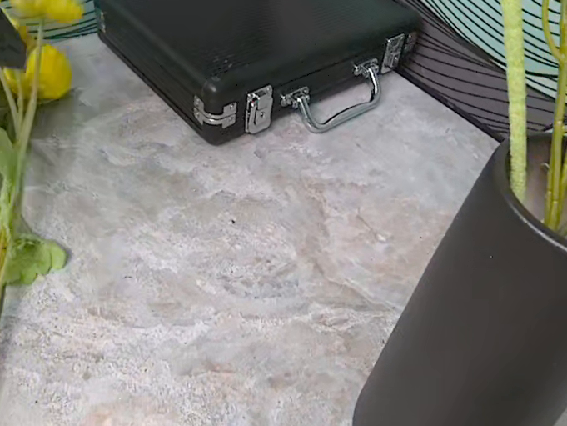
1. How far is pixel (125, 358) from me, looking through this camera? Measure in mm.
384
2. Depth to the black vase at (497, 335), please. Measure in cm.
23.0
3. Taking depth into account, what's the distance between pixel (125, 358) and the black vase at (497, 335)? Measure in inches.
9.9
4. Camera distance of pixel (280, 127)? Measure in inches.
23.0
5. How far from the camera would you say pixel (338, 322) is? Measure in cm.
42.6
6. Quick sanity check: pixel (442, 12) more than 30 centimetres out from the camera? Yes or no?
yes
